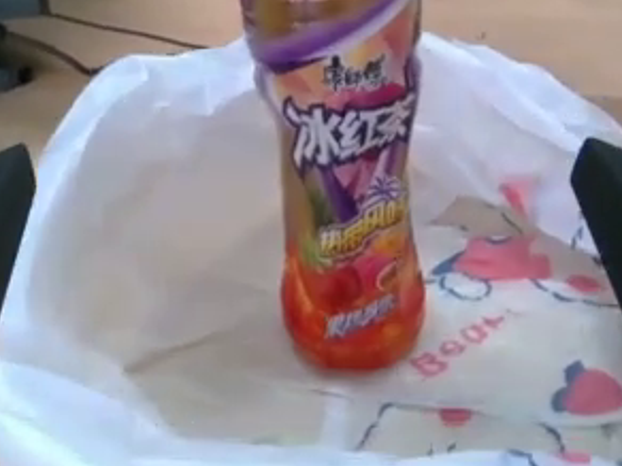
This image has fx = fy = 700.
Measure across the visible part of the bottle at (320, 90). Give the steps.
Real size ~ 5.7 cm
Edges: (260, 92), (418, 89)
Size in pixels = sqrt((418 - 260)**2 + (92 - 89)**2) = 158 px
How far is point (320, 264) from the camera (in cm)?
28.4
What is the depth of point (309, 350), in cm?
30.6
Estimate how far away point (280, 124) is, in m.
0.26
